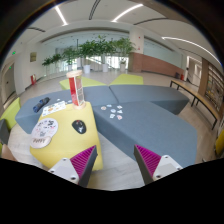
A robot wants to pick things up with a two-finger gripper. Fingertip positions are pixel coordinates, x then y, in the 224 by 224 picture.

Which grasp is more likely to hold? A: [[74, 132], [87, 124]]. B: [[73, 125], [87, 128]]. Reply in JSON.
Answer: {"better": "A", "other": "finger_hits_object"}

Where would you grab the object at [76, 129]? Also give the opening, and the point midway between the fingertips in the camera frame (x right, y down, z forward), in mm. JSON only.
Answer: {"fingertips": [[73, 130], [86, 123]], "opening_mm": 80, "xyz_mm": [-163, 77, 420]}

